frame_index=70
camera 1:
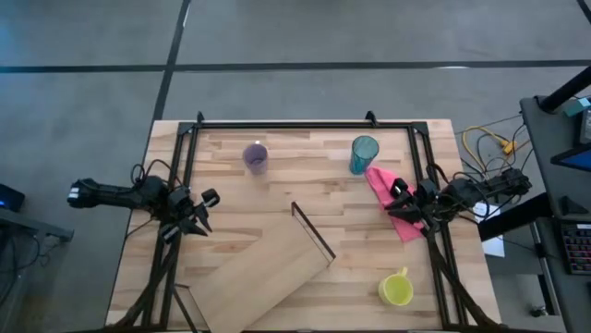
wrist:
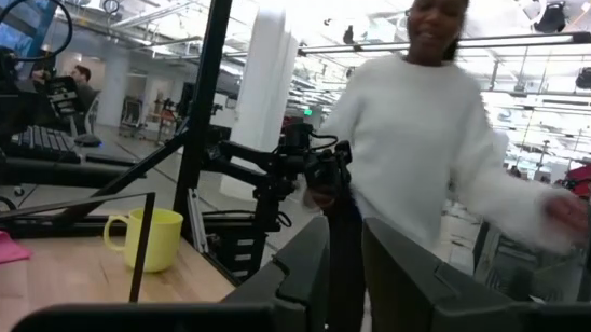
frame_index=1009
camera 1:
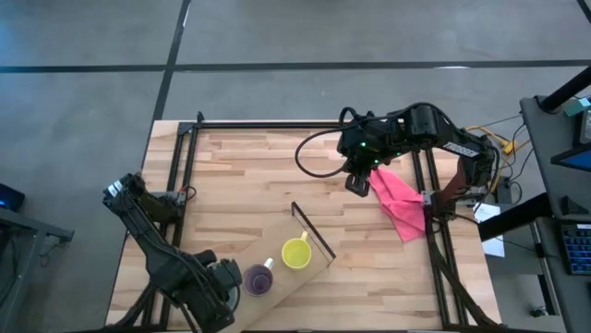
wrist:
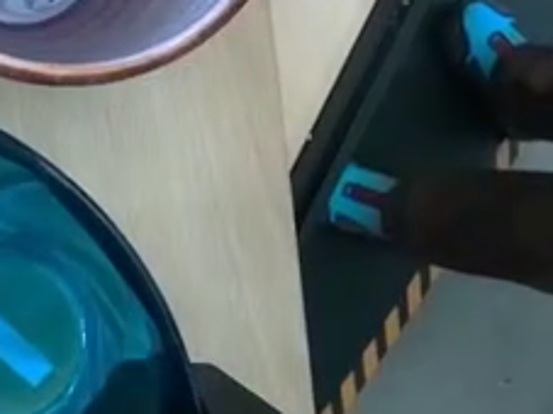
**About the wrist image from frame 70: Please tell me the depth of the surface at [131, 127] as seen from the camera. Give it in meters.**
4.3 m

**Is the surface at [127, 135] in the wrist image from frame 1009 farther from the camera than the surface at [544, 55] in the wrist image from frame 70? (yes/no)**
No

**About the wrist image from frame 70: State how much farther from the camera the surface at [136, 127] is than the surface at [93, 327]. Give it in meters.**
4.3 m

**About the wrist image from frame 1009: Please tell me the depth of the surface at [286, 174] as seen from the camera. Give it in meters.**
0.3 m

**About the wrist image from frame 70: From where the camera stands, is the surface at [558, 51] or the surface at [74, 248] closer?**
The surface at [74, 248]

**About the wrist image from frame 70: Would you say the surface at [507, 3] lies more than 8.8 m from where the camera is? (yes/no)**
No

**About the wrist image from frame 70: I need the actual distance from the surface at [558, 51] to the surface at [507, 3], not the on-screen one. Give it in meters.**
0.9 m

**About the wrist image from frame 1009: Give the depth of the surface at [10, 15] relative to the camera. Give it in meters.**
0.2 m

